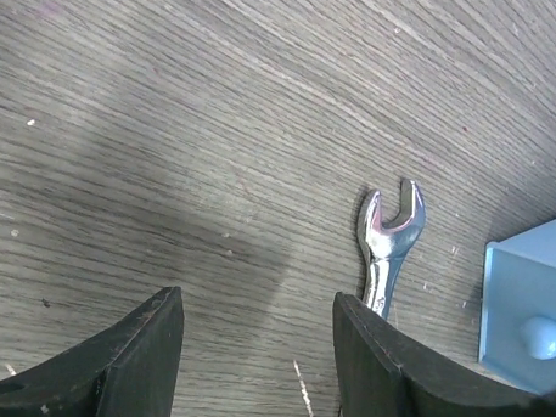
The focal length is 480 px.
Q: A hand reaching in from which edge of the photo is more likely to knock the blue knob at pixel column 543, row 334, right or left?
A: Right.
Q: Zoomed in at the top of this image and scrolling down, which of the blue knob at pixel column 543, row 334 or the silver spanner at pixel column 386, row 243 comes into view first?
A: The silver spanner.
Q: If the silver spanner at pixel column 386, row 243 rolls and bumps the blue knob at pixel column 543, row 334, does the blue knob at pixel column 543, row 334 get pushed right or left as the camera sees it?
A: Right.
